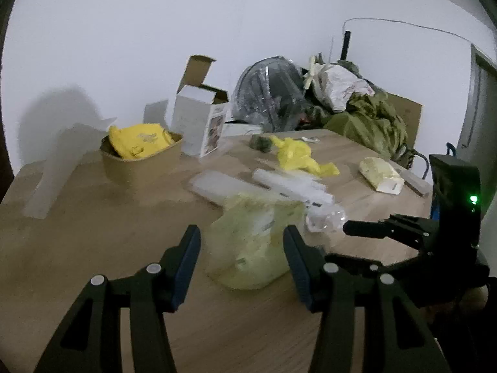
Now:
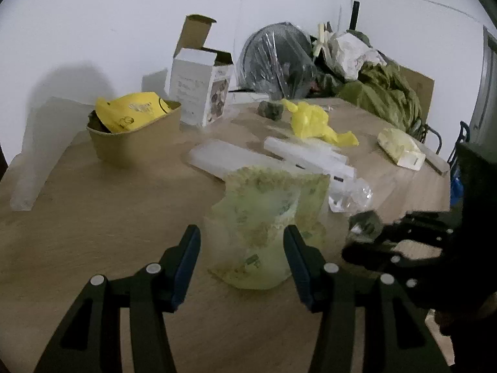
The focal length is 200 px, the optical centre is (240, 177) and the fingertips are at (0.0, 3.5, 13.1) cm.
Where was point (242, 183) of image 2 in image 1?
[234, 205]
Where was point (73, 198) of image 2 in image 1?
[85, 212]
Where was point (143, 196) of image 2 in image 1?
[150, 215]
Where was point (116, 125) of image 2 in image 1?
[128, 152]
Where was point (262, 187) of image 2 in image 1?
[249, 209]
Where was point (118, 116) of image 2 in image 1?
[130, 144]
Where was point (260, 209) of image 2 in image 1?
[248, 226]
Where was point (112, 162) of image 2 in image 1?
[121, 184]
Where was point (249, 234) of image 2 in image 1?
[238, 242]
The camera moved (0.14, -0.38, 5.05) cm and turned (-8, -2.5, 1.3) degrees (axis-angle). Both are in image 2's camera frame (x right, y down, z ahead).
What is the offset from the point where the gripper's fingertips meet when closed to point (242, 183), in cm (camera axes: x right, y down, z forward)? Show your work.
Match in image 1: (234, 205)
Lens distortion: small
Without the rotation = (234, 205) rotated by (8, 2.5, -1.3) degrees = (243, 177)
Disparity in y = 177 − 183 = -6 px, too small to triangulate
Depth ≈ 12.3 cm
Right of the camera = (x − centre x) × depth ÷ focal length = (242 − 240) × 12.3 ÷ 200 = 0.1 cm
Down from the camera = (y − centre y) × depth ÷ focal length = (183 − 177) × 12.3 ÷ 200 = 0.4 cm
Offset = (right, down, depth) − fingertips = (0.1, 0.4, 12.3) − (0.0, 3.5, 13.1) = (0.1, -3.1, -0.8) cm
Would closing now pinch that exact spot? no
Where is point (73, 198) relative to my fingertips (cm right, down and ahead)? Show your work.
Match in image 1: (85, 212)
Lens distortion: too large to triangulate
Depth ≈ 19.1 cm
Right of the camera ≈ -21.9 cm
Down from the camera ≈ 2.6 cm
Offset = (right, down, depth) − fingertips = (-21.9, 2.6, 19.1) − (0.0, 3.5, 13.1) = (-21.9, -0.9, 6.0) cm
Would closing now pinch that exact spot? no
